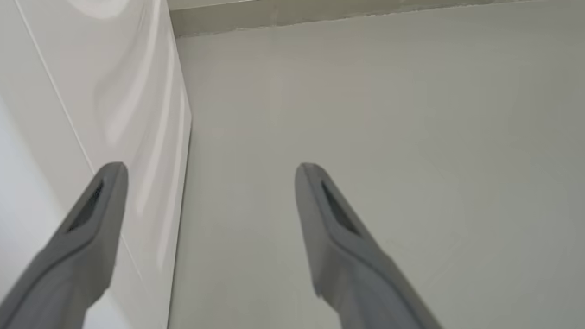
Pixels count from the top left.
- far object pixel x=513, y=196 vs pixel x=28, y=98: pixel x=513, y=196
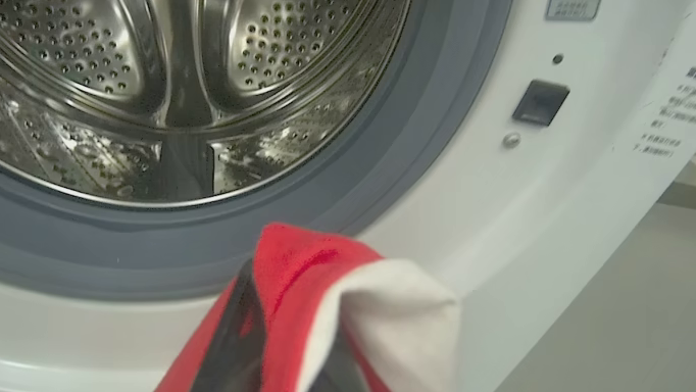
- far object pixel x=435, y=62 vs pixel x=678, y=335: pixel x=678, y=335
